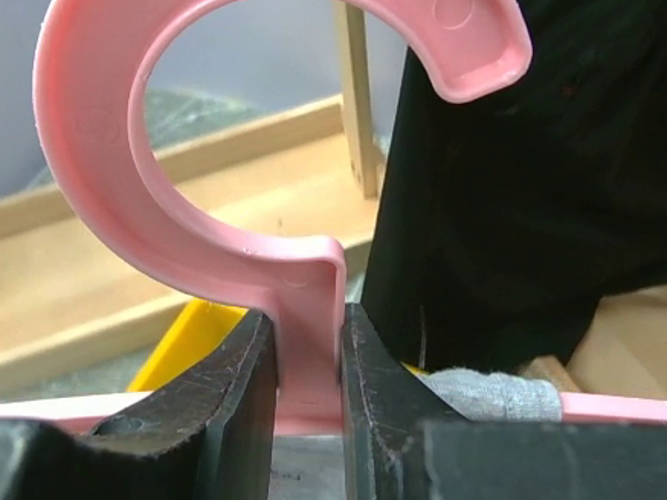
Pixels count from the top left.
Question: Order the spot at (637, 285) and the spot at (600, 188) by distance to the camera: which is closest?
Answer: spot at (600, 188)

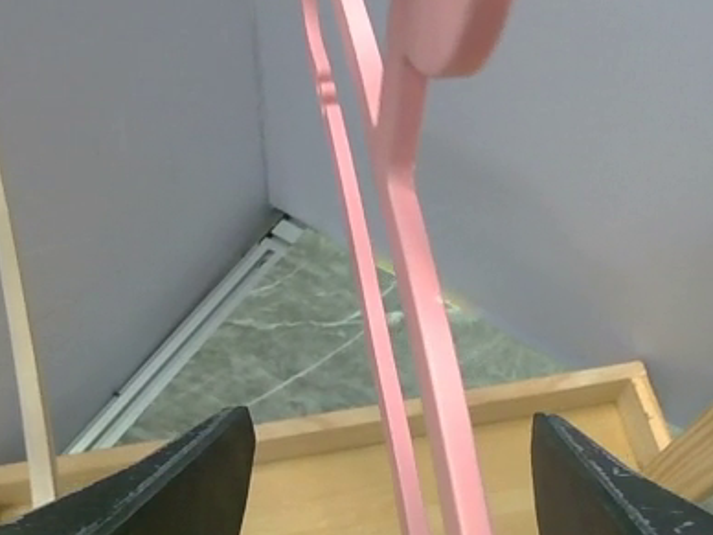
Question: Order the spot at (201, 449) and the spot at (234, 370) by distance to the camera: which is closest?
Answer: spot at (201, 449)

